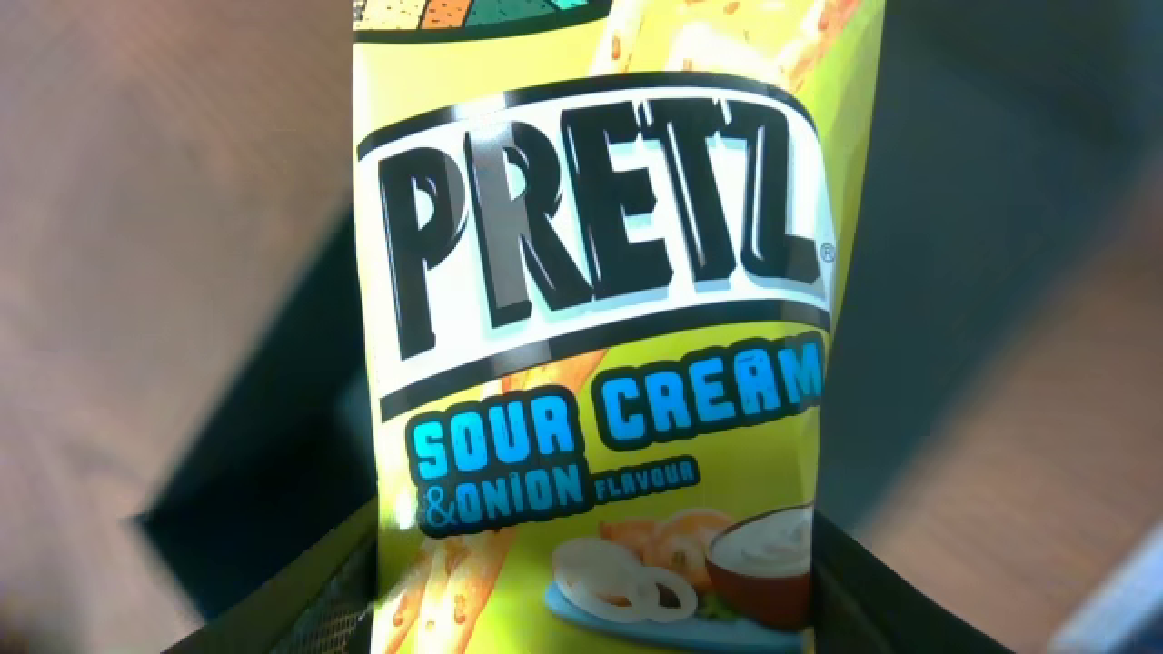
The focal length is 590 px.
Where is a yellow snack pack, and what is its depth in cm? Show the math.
Position in the image: (611, 146)
Opposite edges: (366, 327), (833, 327)
Apparent size = 833 - 366 = 467 px
Real size ~ 6.4 cm
Depth = focal length * real size / apparent size = 590 * 6.4 / 467 = 8.1 cm
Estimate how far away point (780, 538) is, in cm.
7.5
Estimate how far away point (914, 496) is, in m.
0.21
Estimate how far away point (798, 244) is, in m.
0.08
